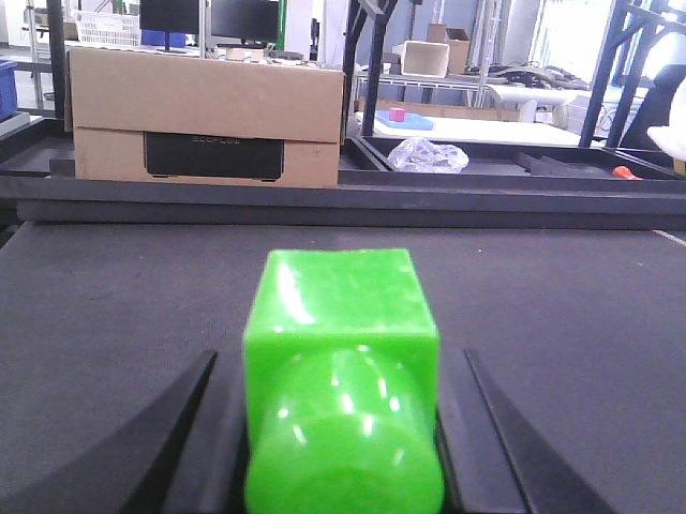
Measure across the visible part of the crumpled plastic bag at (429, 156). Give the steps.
True size: about 25.7 cm
Endpoints: (389, 154), (469, 159)
Apparent size = sqrt((469 - 389)^2 + (159 - 154)^2) = 80 px
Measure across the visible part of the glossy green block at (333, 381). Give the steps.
True size: about 3.2 cm
Endpoints: (246, 382), (437, 381)
Apparent size = sqrt((437 - 246)^2 + (382 - 381)^2) = 191 px
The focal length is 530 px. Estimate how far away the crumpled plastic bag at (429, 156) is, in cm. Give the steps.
Distance from the camera = focal length * true size / apparent size = 530 * 25.7 / 80 = 170.3 cm
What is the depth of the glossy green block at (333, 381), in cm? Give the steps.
Distance from the camera = focal length * true size / apparent size = 530 * 3.2 / 191 = 8.9 cm
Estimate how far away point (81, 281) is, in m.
0.733
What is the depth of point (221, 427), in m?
0.102
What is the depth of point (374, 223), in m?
1.024
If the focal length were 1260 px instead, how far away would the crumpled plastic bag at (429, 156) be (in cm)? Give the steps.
Distance from the camera = focal length * true size / apparent size = 1260 * 25.7 / 80 = 404.8 cm
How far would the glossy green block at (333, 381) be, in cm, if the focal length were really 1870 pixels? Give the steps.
Distance from the camera = focal length * true size / apparent size = 1870 * 3.2 / 191 = 31.3 cm
